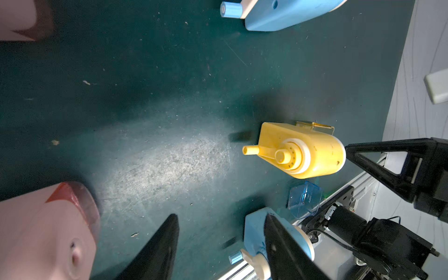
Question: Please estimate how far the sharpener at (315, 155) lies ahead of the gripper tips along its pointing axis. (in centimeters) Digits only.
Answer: 7.6

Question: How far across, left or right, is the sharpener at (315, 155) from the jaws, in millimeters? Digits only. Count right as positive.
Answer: 98

